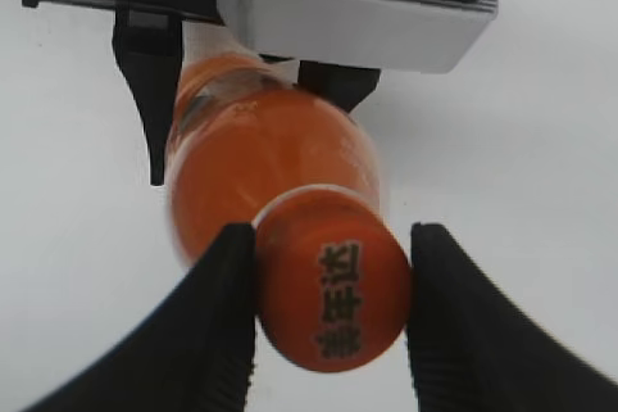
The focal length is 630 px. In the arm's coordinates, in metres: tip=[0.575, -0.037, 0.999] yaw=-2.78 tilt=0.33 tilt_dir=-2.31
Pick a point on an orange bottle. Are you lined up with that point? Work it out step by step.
Orange bottle: at (348, 295)
Going straight down, the gripper lands at: (335, 274)
Offset right in the picture ≈ -0.002 m
Offset up in the picture ≈ 0.002 m
Picture right, in the arm's axes = (cos(yaw), sin(yaw)) = (cos(-2.78), sin(-2.78)) = (-0.935, -0.354)
Picture up, in the arm's axes = (-sin(yaw), cos(yaw)) = (0.354, -0.935)
Move = offset right × picture right + offset up × picture up = -0.002 × (-0.935, -0.354) + 0.002 × (0.354, -0.935) = (0.003, -0.001) m
Target = tip + move = (0.575, -0.037) + (0.003, -0.001) = (0.578, -0.038) m
Distance to move = √(0.003² + (-0.001)²) = 0.003 m
Lined up (within 0.02 m)? 0.003 < 0.02, so yes
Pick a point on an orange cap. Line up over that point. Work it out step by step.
Orange cap: at (334, 270)
Going straight down, the gripper lands at: (335, 274)
Offset right in the picture ≈ -0.004 m
Offset up in the picture ≈ 0.007 m
Picture right, in the arm's axes = (cos(yaw), sin(yaw)) = (cos(-2.78), sin(-2.78)) = (-0.935, -0.354)
Picture up, in the arm's axes = (-sin(yaw), cos(yaw)) = (0.354, -0.935)
Move = offset right × picture right + offset up × picture up = -0.004 × (-0.935, -0.354) + 0.007 × (0.354, -0.935) = (0.006, -0.005) m
Target = tip + move = (0.575, -0.037) + (0.006, -0.005) = (0.581, -0.042) m
Distance to move = √(0.006² + (-0.005)²) = 0.008 m
Lined up already (within 0.02 m)? 0.008 < 0.02, so yes
